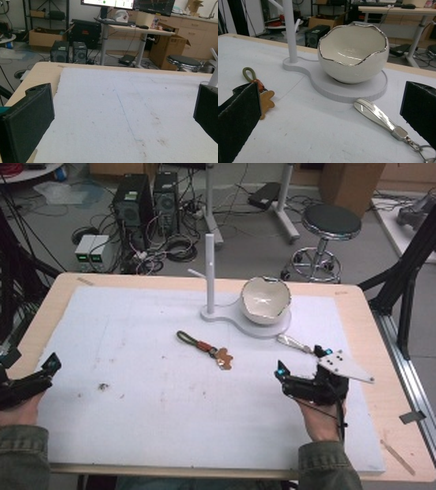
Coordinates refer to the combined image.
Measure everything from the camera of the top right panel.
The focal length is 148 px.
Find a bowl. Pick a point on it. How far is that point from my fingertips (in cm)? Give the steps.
Where the fingertips would meet: at (326, 92), depth ≈ 11.2 cm
Bowl: at (353, 51), depth ≈ 34.0 cm
Forward = object depth − fingertip depth = 34.0 − 11.2 = 22.8 cm
Right of the fingertips ≈ 8.0 cm
Down from the fingertips ≈ -7.8 cm
Total distance = √(forward² + right² + down²) = √(22.8² + 8.0² + (-7.8)²) = 25.4 cm
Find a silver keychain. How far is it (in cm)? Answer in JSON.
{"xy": [378, 117], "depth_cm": 23.8}
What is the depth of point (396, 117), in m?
0.246
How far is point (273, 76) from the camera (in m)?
0.352
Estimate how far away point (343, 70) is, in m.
0.257
